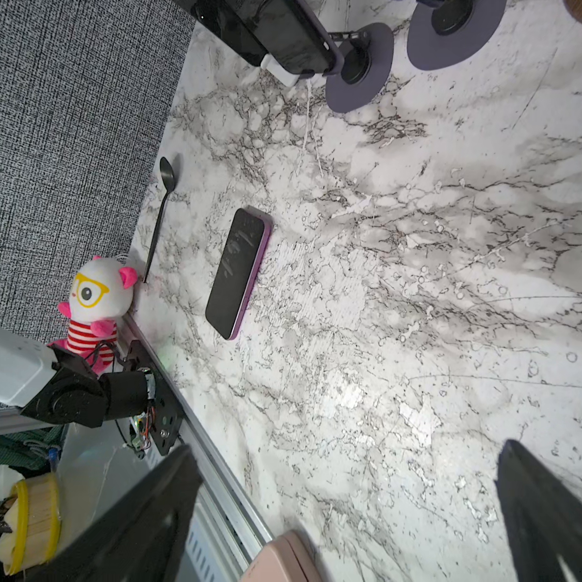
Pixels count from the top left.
> Suppose the image is mirrored so that its left and right trade places. Is the round-based phone stand located at [453, 27] then on the left or right side?
Left.
> Which direction in the camera image, left or right, would you advise sending the gripper so it ends up farther from the purple phone?
Right.
